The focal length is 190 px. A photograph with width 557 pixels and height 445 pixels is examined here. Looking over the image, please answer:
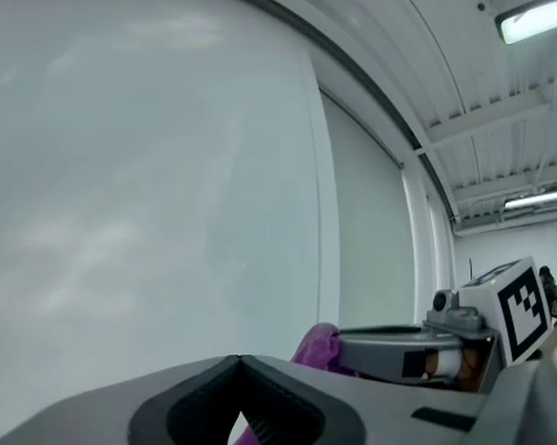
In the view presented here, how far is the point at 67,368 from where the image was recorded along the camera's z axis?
13.2 centimetres

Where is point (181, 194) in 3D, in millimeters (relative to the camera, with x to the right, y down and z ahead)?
(-181, -60, 343)

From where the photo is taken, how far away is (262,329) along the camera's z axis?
373 millimetres

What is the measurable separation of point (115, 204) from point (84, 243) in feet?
0.27

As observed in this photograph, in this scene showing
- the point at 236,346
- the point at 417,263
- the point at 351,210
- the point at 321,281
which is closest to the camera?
the point at 236,346

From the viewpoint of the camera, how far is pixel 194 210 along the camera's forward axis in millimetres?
350

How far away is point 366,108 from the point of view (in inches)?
62.48

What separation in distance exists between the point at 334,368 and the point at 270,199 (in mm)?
400

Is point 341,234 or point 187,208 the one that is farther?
point 341,234

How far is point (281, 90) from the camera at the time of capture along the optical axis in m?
0.67

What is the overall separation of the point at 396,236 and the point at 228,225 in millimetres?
1557

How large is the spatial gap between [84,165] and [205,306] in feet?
1.12

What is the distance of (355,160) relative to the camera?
1.31 m

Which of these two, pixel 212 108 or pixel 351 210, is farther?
pixel 351 210

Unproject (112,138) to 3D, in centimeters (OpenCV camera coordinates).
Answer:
(-29.8, -17.7, 28.3)

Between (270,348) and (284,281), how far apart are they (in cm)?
15.8

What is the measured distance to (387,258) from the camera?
4.256 ft

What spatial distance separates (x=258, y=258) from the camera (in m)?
0.41

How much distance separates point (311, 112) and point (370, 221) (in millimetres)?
769

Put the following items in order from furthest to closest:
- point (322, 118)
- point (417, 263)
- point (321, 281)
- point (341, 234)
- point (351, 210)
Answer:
point (417, 263), point (351, 210), point (341, 234), point (322, 118), point (321, 281)

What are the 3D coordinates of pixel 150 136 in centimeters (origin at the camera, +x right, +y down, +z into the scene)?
(-24.5, -18.6, 33.3)

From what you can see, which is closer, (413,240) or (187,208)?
(187,208)

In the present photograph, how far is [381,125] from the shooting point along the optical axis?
1739 mm
